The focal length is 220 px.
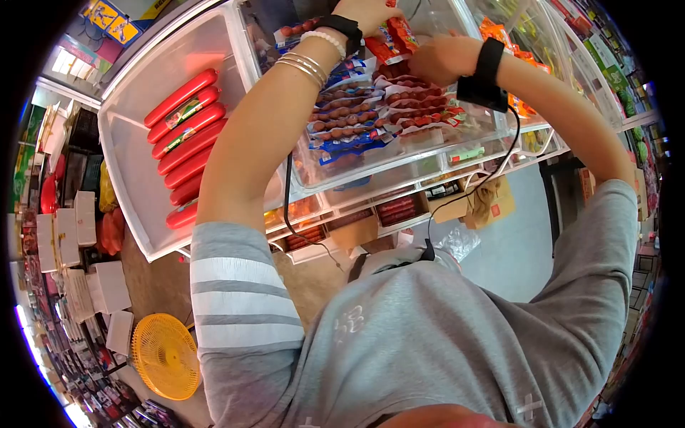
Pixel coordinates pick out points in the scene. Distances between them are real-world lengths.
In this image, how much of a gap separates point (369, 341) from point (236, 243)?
0.168 metres

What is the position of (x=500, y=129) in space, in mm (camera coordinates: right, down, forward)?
(233, -134, 236)

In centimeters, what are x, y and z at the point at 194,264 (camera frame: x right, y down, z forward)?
(-12.3, 3.6, 15.2)

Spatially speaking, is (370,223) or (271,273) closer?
(271,273)

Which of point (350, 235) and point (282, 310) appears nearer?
point (282, 310)

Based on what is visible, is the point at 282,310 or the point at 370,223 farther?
the point at 370,223

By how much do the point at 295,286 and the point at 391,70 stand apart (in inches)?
55.23

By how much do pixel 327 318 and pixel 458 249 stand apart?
4.370 feet

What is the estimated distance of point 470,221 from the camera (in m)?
1.055

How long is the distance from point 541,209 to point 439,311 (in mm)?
1700

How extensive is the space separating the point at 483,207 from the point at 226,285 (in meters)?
1.234

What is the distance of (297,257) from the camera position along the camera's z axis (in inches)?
40.19

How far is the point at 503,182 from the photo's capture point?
1.024 m

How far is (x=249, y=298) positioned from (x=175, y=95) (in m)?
0.387

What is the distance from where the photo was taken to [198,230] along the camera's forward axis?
0.504 feet

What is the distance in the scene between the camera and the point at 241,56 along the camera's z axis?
184 millimetres

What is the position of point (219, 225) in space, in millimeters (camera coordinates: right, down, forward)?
(-98, 3, 158)

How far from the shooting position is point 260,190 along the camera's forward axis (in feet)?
0.595

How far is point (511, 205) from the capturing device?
3.588 ft

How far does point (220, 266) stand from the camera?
0.488 ft

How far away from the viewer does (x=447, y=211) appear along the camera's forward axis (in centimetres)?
89.7
